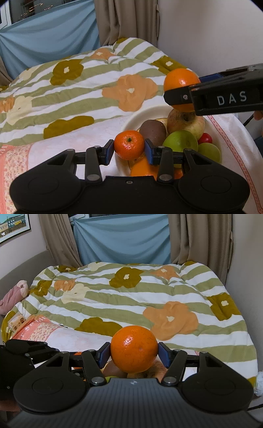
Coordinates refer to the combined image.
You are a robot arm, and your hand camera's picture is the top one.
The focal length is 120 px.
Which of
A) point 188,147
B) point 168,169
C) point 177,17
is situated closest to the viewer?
point 168,169

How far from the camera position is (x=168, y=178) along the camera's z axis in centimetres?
6.1

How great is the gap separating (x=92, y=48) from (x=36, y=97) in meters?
0.90

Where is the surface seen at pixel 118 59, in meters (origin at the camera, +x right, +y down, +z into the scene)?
(-0.072, -0.367, 0.765)

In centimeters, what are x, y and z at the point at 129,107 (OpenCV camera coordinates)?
(-0.2, -3.3, 55.1)

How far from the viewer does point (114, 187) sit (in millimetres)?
55

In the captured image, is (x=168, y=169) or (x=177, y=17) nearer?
(x=168, y=169)

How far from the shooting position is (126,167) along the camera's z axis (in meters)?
0.18

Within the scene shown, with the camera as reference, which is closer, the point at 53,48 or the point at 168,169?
the point at 168,169

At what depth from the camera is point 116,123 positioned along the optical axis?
0.909ft

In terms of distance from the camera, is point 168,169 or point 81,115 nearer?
point 168,169

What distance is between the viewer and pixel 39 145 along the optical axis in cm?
22.8

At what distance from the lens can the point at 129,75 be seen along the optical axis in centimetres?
68.3

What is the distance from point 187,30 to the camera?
2.499ft

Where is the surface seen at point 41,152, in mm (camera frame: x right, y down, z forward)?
(-196, 85, 214)

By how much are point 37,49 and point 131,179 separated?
147.0cm

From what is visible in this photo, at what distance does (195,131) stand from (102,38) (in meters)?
1.20

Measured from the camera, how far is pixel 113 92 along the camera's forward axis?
60.4cm

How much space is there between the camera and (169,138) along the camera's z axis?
159 millimetres

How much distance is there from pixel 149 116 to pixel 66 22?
1.30 meters

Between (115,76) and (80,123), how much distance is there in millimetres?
342

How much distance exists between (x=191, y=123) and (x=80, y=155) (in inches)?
6.61

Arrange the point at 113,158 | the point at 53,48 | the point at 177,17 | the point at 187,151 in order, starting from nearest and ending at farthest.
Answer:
the point at 187,151, the point at 113,158, the point at 177,17, the point at 53,48
